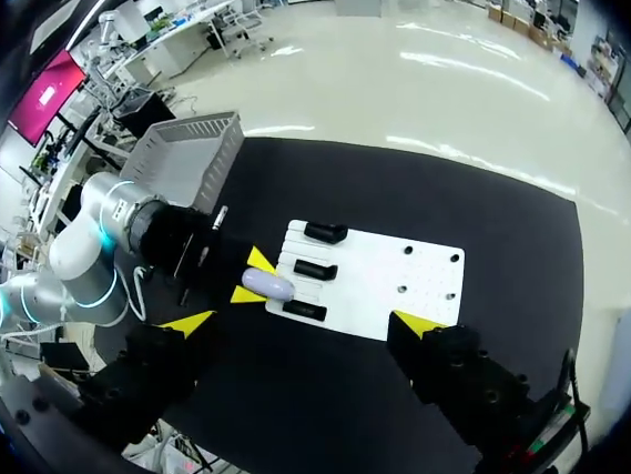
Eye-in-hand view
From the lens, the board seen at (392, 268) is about 13 inches away.
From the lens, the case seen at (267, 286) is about 9 inches away.
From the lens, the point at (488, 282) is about 12 inches away.
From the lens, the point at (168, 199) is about 19 inches away.
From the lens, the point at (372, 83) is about 64 inches away.
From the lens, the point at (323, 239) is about 14 inches away.
